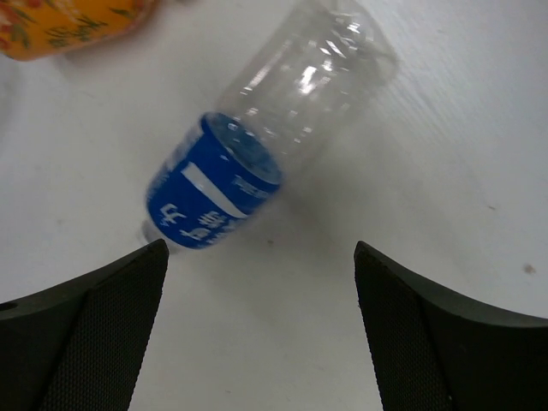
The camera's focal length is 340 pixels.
<question>With 10 centimeters more along my pointing direction, would I still be short of the blue-label bottle near <249, 157>?
a) Yes b) No</question>
<answer>b)</answer>
<question>For the blue-label bottle near <249, 157>, what's the left/right correction for the gripper (centimetres)?</question>
<answer>0.8 centimeters left</answer>
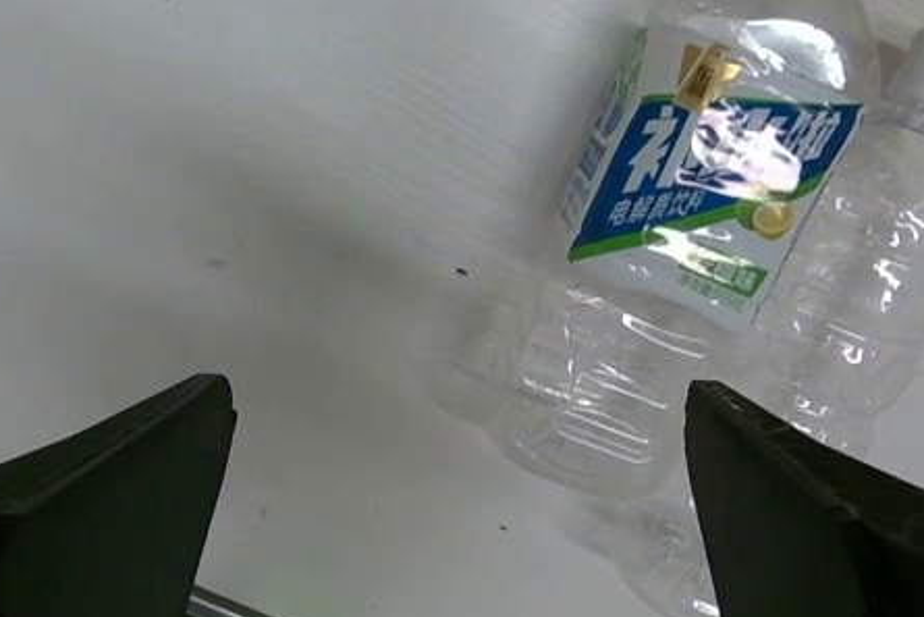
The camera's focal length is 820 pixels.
<question>With 20 centimeters more along my pointing direction, would I still be short of the labelled bottle near <707, 194>?
a) No b) Yes</question>
<answer>a)</answer>
<question>For the labelled bottle near <707, 194>, what's the left/right correction for the gripper?
a) 6.6 centimeters left b) 6.6 centimeters right</question>
<answer>b)</answer>
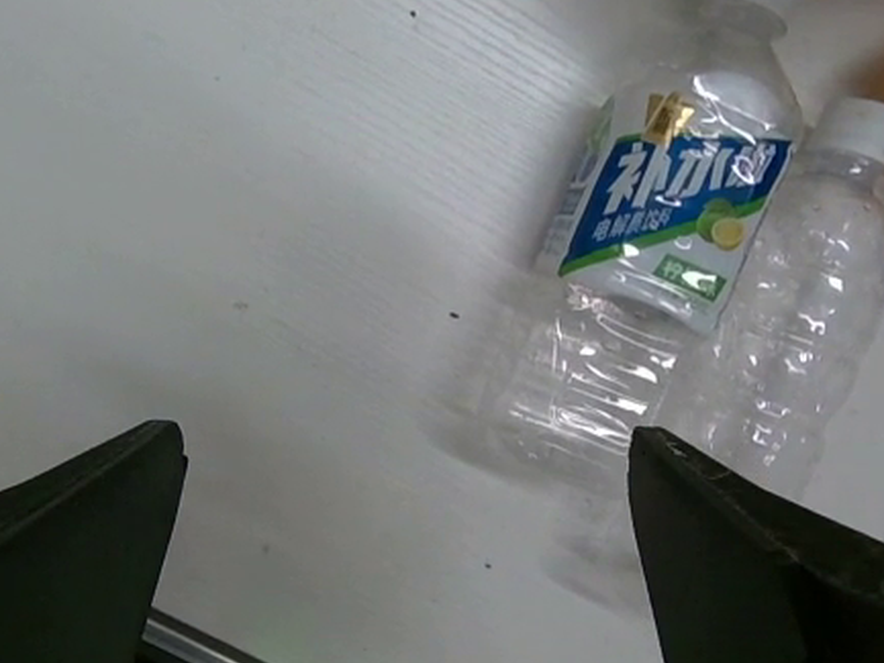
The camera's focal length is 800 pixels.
<question>With 20 centimeters more along my pointing direction, would I still be short of the white-green bottle near <670, 192>?
a) Yes b) No</question>
<answer>b)</answer>
<question>For the white-green bottle near <670, 192>, what's the left/right correction for the gripper?
a) 8.5 centimeters left b) 8.5 centimeters right</question>
<answer>b)</answer>
